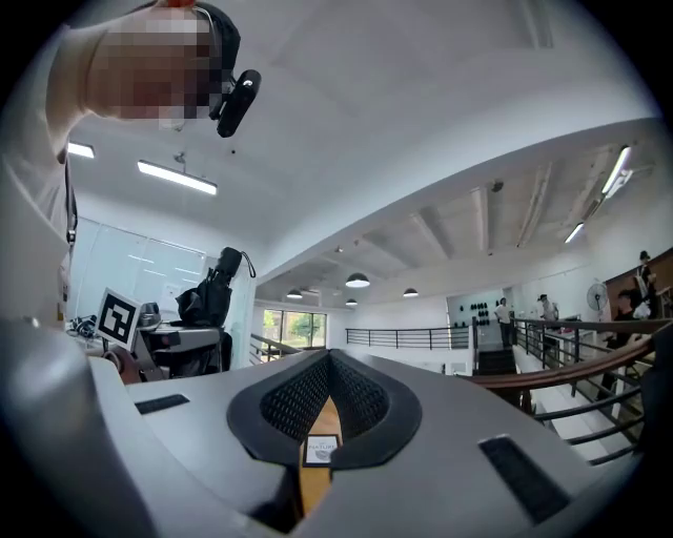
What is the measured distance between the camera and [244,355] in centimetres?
268.0

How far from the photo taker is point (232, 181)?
8.237 feet

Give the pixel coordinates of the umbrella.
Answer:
[216,290]

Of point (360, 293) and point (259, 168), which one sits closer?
point (259, 168)

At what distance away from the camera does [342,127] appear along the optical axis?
5.955 ft

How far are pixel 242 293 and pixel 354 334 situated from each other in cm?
656.9

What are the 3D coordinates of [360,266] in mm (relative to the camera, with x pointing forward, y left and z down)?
(6057, -895, -109)

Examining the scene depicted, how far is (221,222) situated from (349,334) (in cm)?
784.4

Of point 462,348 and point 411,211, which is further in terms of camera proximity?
point 462,348

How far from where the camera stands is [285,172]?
100.15 inches

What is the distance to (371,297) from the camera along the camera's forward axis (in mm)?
7804

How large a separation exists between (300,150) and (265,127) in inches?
25.30

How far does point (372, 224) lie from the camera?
1425 mm

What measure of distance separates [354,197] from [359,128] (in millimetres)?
1183

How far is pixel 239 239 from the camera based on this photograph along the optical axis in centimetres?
298.4

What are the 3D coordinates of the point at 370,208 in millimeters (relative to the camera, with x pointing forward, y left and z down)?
(1305, -291, -522)

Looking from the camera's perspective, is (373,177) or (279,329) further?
(279,329)

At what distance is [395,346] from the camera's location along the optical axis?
21.462 feet
